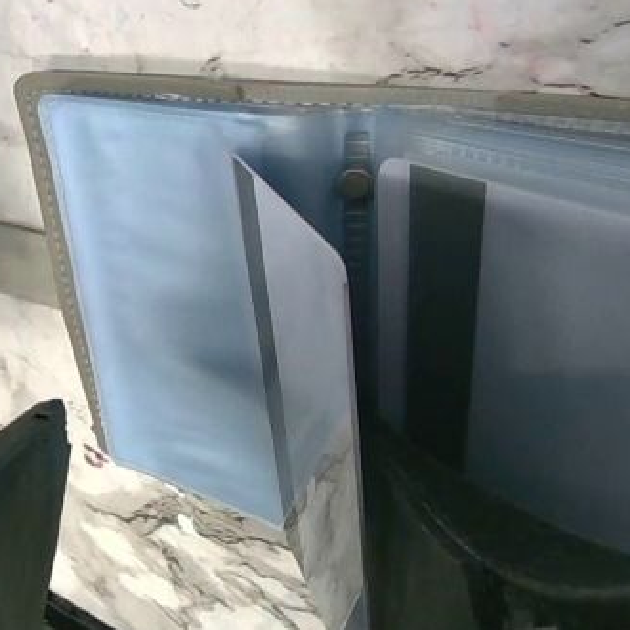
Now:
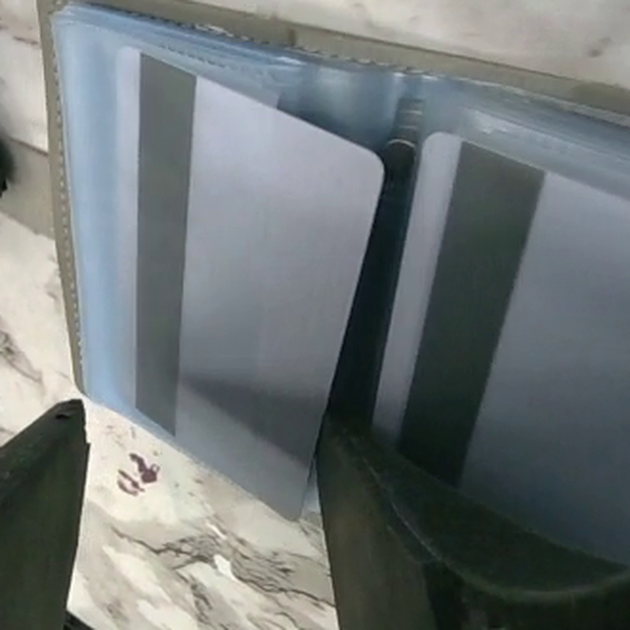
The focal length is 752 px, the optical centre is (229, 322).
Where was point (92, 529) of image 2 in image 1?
[70, 510]
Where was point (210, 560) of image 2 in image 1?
[174, 520]
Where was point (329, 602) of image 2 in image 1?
[282, 546]
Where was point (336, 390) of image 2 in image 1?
moved
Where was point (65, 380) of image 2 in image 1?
[26, 363]
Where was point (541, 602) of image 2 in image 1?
on the gripper
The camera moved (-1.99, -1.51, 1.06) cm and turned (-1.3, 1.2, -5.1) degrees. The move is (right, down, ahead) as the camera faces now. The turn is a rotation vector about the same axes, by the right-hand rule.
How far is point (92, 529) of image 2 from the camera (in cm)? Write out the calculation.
Match in image 1: (70, 510)
Lens distortion: small
Corrected for the turn = (70, 510) rotated by (1.3, -1.2, 5.1) degrees = (39, 477)
Shift in x = 39 − 92 = -53 px
Pixels from centre = 39 − 229 = -190 px
Depth = (focal length × move right − pixels from centre × move ahead) / shift = (752 × (-1.99) − (-190) × 1.06) / (-53) = (-1496.48 − (-201.4)) / (-53) = -1295.08 / (-53) = 24.4 cm
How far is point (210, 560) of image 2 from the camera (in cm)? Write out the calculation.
Match in image 1: (174, 520)
Lens distortion: small
Corrected for the turn = (174, 520) rotated by (1.3, -1.2, 5.1) degrees = (142, 496)
Shift in x = 142 − 210 = -68 px
Pixels from centre = 142 − 229 = -87 px
Depth = (focal length × move right − pixels from centre × move ahead) / shift = (752 × (-1.99) − (-87) × 1.06) / (-68) = (-1496.48 − (-92.22)) / (-68) = -1404.26 / (-68) = 20.7 cm
